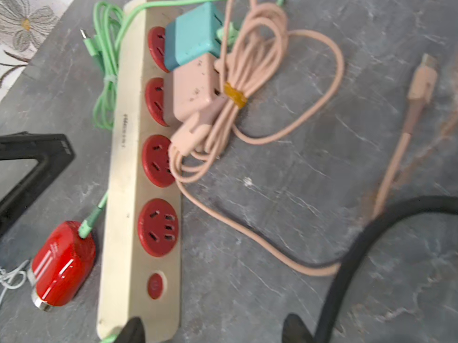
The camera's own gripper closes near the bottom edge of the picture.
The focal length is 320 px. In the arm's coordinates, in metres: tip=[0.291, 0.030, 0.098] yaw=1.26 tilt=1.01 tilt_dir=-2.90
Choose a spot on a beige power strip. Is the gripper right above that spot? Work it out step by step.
Beige power strip: pixel (136, 177)
Spot straight below the gripper: (319, 315)
Gap right in the picture: about -0.096 m
Gap up in the picture: about 0.074 m
Picture right, in the arm's axes = (cos(yaw), sin(yaw)) = (cos(1.26), sin(1.26)) = (0.306, 0.952)
Picture up, in the arm's axes = (-sin(yaw), cos(yaw)) = (-0.952, 0.306)
Move = gap right * picture right + gap up * picture up = -0.096 * (0.306, 0.952) + 0.074 * (-0.952, 0.306) = (-0.100, -0.069) m
Target = tip + move = (0.291, 0.030) + (-0.100, -0.069) = (0.191, -0.039) m
Length of the move = sqrt((-0.100)^2 + (-0.069)^2) = 0.121 m
Lined up (within 0.02 m)? 0.121 >= 0.02, so no
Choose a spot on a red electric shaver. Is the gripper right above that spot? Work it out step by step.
Red electric shaver: pixel (63, 264)
Spot straight below the gripper: (319, 315)
Gap right in the picture: about -0.213 m
Gap up in the picture: about 0.026 m
Picture right, in the arm's axes = (cos(yaw), sin(yaw)) = (cos(1.26), sin(1.26)) = (0.306, 0.952)
Picture up, in the arm's axes = (-sin(yaw), cos(yaw)) = (-0.952, 0.306)
Move = gap right * picture right + gap up * picture up = -0.213 * (0.306, 0.952) + 0.026 * (-0.952, 0.306) = (-0.090, -0.195) m
Target = tip + move = (0.291, 0.030) + (-0.090, -0.195) = (0.201, -0.165) m
Length of the move = sqrt((-0.090)^2 + (-0.195)^2) = 0.215 m
Lined up (within 0.02 m)? 0.215 >= 0.02, so no
